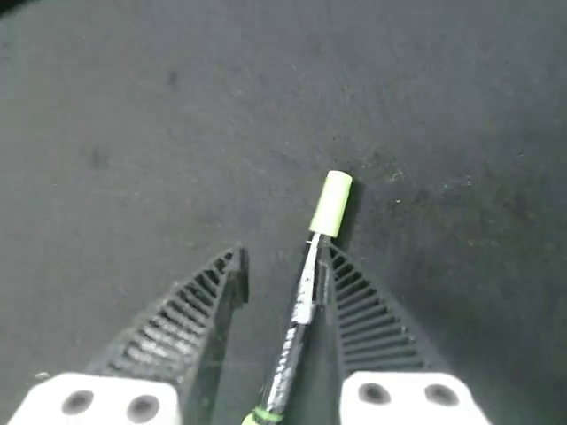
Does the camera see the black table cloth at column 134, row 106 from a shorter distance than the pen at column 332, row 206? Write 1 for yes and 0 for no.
0

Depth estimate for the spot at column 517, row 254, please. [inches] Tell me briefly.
About 5.8 inches.

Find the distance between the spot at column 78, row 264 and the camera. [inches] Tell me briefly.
The spot at column 78, row 264 sits about 7.7 inches away.

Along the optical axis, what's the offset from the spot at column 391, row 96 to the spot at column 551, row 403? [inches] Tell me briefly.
Close to -1.4 inches.

